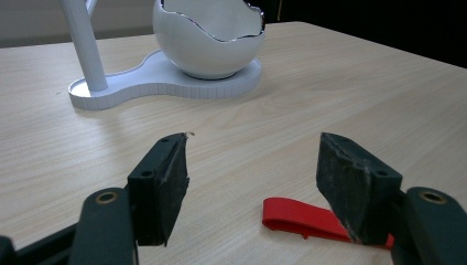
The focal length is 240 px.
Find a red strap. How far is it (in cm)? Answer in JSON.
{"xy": [292, 216], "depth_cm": 14.8}
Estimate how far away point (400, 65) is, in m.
0.450
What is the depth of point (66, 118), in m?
0.235
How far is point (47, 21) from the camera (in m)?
1.328
